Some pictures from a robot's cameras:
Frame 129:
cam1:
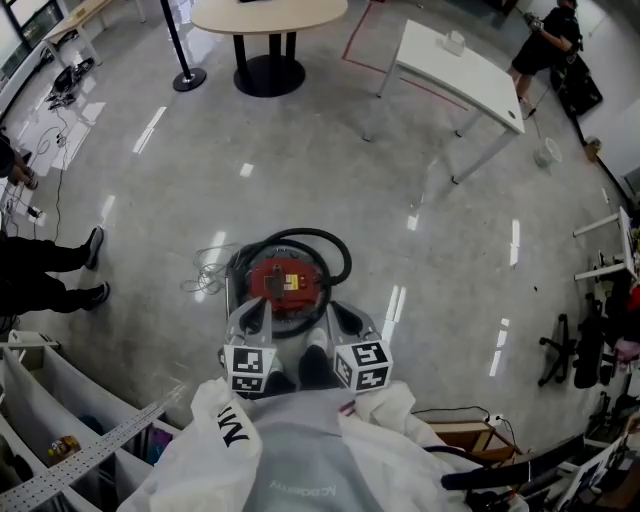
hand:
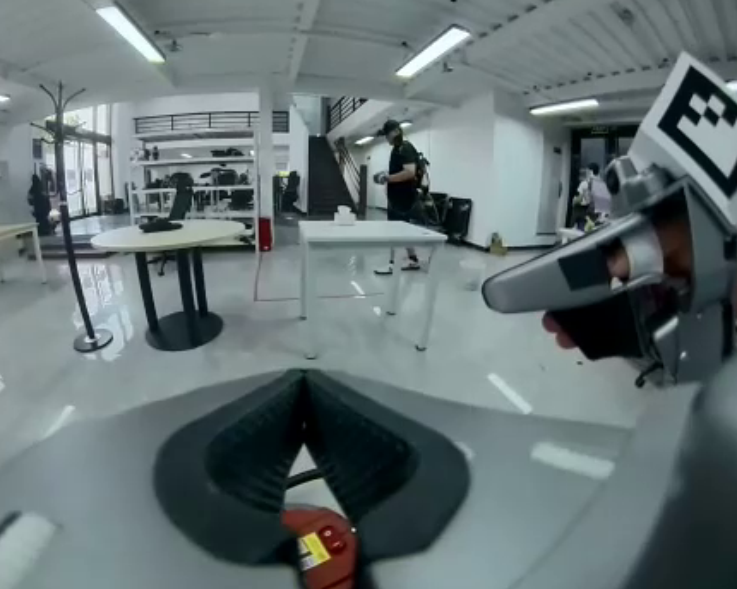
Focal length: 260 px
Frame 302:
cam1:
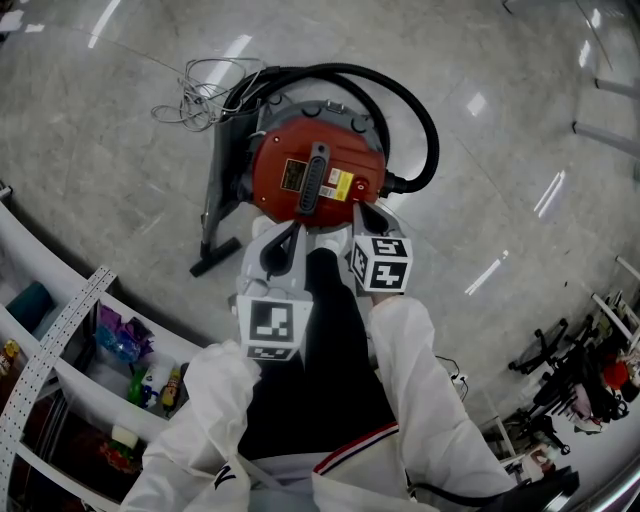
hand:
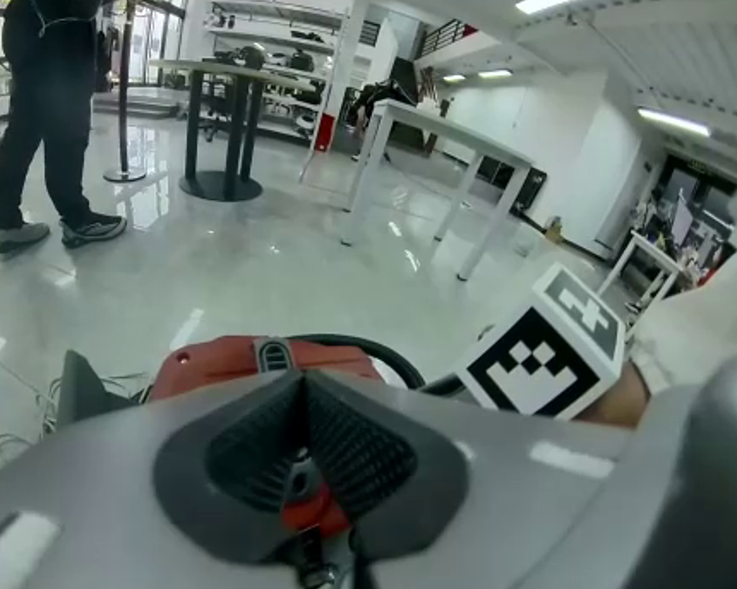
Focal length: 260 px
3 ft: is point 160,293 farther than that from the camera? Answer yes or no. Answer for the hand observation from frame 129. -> yes
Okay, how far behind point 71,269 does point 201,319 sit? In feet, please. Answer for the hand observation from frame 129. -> 2.4 ft
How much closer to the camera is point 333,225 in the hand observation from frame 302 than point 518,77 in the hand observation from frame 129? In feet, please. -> 4.8 ft
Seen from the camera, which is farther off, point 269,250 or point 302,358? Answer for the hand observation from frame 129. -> point 269,250
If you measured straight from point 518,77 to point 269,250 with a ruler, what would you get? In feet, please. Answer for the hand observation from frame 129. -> 15.0 ft
